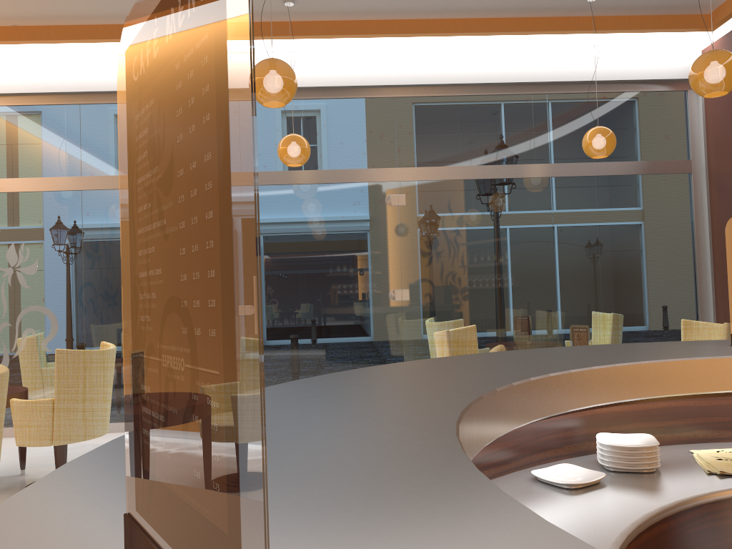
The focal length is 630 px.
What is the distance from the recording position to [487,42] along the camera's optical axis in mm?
6561

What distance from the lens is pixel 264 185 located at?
6.63 m

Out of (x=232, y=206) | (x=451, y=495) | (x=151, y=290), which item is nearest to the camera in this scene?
(x=232, y=206)

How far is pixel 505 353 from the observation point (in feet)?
6.68

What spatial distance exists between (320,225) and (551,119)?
2722mm

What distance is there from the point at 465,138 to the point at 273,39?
2206 mm

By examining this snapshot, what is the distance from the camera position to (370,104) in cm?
671

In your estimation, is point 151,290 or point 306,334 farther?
point 306,334

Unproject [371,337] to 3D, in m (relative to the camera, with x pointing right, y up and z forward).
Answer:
(0.06, -0.66, 6.62)

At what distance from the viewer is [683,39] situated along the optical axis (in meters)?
6.67

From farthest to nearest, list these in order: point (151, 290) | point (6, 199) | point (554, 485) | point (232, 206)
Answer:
1. point (6, 199)
2. point (554, 485)
3. point (151, 290)
4. point (232, 206)

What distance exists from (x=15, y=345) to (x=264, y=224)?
9.23 feet

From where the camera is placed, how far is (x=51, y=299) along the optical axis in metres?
6.50

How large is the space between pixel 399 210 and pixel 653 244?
9.01 ft

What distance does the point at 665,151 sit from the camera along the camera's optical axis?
6.83 metres

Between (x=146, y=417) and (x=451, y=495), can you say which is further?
(x=451, y=495)

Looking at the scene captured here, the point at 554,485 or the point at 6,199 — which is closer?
the point at 554,485

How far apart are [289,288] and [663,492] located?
5353 millimetres

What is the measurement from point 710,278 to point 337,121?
169 inches

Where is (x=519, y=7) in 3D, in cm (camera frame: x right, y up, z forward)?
(146, 255, 605)

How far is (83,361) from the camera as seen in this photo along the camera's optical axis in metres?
4.43

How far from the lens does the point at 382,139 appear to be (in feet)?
22.0

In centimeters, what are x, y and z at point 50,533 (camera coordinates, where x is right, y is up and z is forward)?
(-28, -23, 56)
